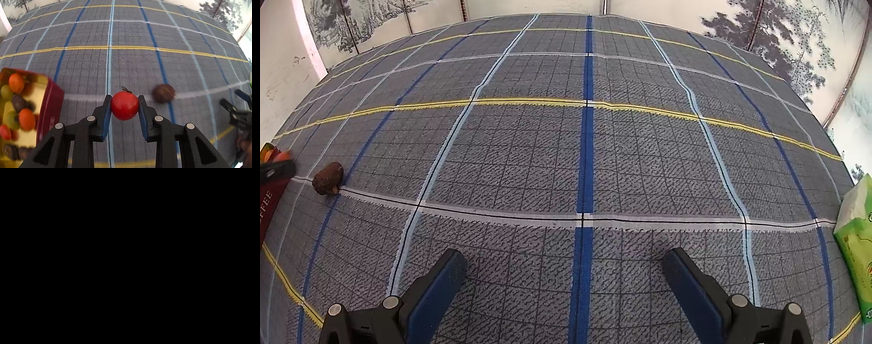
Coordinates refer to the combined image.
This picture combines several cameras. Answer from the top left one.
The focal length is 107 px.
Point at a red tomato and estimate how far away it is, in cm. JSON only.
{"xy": [124, 105], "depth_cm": 9.4}
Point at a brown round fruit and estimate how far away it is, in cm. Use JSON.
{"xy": [163, 95], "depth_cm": 14.8}
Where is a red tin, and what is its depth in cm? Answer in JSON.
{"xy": [52, 105], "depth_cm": 12.0}
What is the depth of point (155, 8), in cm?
34.9
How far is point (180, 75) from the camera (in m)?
0.195
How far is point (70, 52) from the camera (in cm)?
20.6
